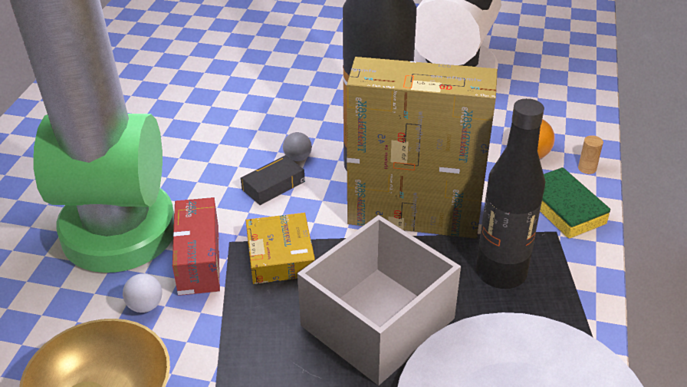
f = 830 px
As far as I can tell, the box at [272, 180] is 106.6 centimeters from the camera.
Looking at the bottle at [513, 202] and the surface at [675, 76], the camera sits closer to the bottle at [513, 202].
The ball at [297, 146] and the bin at [378, 292] differ in depth, and the closer of them is the bin.
Seen from the camera, the surface at [422, 305] lies at a depth of 83.5 centimeters.
The depth of the surface at [14, 265] is 98.3 centimeters.
